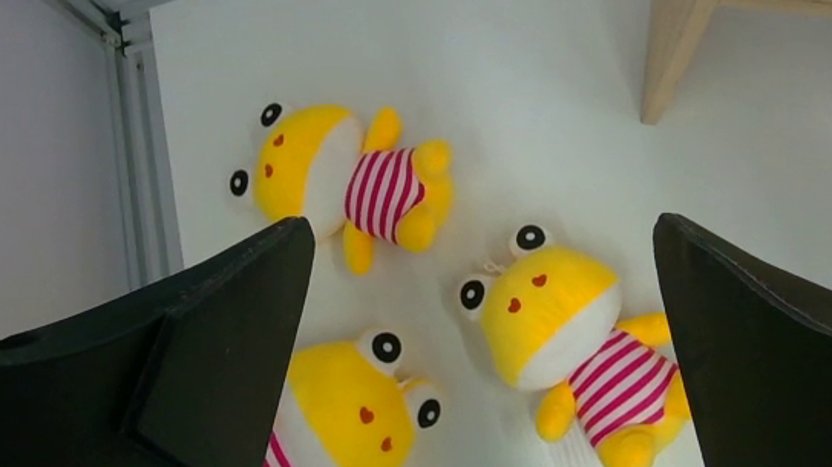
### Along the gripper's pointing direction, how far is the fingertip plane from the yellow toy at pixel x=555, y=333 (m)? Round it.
0.10 m

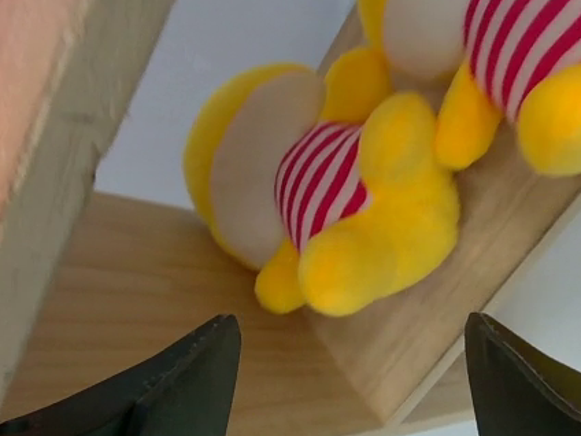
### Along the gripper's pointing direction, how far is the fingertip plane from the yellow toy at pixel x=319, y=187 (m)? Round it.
0.10 m

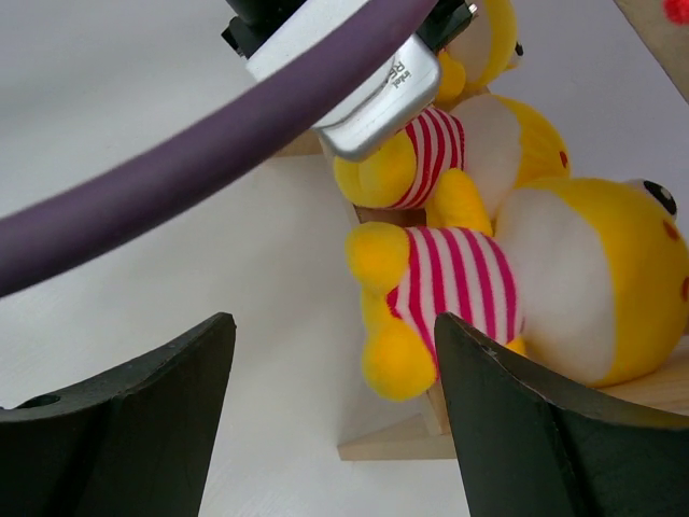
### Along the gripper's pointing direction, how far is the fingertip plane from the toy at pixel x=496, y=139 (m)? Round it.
0.16 m

